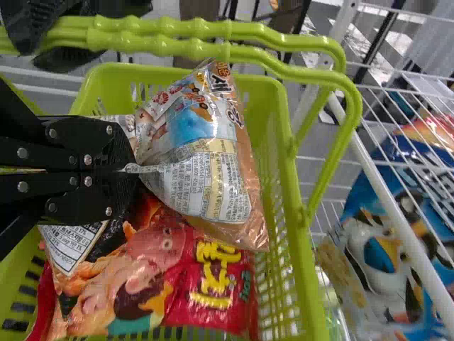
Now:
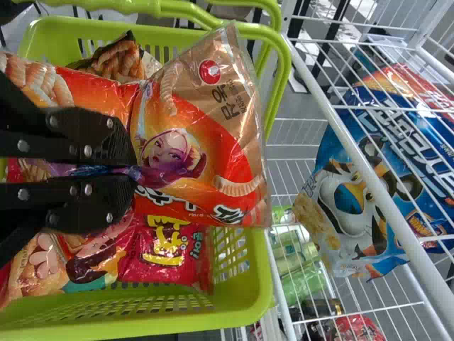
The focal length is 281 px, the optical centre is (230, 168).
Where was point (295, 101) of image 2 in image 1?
[322, 132]
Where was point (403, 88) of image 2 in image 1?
[447, 142]
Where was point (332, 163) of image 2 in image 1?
[363, 213]
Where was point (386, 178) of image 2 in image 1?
[426, 240]
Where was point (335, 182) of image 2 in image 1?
[365, 233]
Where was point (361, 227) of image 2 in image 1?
[393, 289]
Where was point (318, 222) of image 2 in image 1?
[343, 274]
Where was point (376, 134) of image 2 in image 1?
[415, 189]
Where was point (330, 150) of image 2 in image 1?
[363, 199]
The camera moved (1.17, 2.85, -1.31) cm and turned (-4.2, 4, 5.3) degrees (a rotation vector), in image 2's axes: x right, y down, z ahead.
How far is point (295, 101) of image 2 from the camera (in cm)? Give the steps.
In image 1: (322, 132)
Lens distortion: small
With the camera's turn undone = (322, 132) rotated by (4.2, -4, -5.3) degrees = (297, 104)
Disparity in y = 104 - 101 = 3 px, too small to triangulate
Depth by eye ≈ 212.3 cm
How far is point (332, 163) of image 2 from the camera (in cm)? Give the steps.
In image 1: (363, 213)
Lens distortion: small
With the camera's turn undone = (363, 213) rotated by (4.2, -4, -5.3) degrees = (341, 180)
Disparity in y = 180 - 163 = 17 px
Pixels from centre = 180 - 168 = 12 px
Depth = (focal length * move down - pixels from centre * move ahead) / disparity = (281 * 2.85 - 12 * (-1.31)) / 17 = (800.85 - (-15.72)) / 17 = 816.57 / 17 = 48.0 cm
